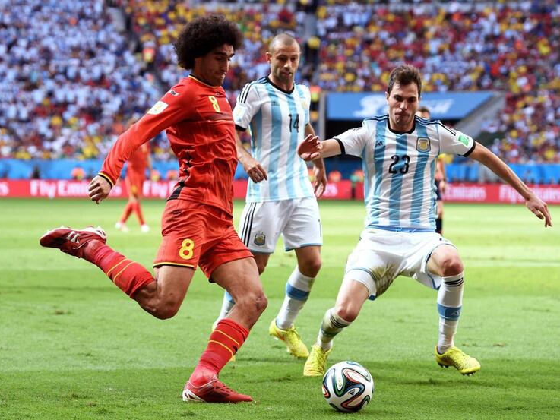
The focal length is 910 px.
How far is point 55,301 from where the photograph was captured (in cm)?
980

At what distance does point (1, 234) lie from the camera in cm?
1893

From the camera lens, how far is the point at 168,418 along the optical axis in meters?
4.76

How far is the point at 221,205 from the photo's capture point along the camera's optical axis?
5479 mm

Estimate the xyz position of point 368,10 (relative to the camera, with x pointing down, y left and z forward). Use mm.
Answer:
(-9736, -4294, 44439)

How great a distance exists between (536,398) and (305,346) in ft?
6.92

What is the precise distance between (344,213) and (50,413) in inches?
904

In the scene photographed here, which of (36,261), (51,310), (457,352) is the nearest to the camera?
(457,352)

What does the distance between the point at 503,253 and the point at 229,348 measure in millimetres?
11393

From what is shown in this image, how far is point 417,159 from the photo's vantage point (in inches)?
254

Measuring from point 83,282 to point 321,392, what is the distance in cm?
651

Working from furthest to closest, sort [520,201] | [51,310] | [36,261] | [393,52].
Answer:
[393,52], [520,201], [36,261], [51,310]

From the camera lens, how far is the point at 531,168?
35245 millimetres

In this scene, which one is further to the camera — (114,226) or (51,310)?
(114,226)

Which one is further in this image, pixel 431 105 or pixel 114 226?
pixel 431 105

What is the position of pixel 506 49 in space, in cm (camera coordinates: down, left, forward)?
(-712, -1006, 4046)

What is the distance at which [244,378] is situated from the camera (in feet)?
19.8

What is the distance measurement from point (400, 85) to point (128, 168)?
13.2 m

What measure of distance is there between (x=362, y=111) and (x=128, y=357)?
106ft

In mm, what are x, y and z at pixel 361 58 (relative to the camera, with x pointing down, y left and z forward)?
(-6958, -3741, 41975)

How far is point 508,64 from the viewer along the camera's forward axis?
39.8 metres

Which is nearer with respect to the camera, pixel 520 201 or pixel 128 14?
pixel 520 201

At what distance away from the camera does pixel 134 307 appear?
372 inches
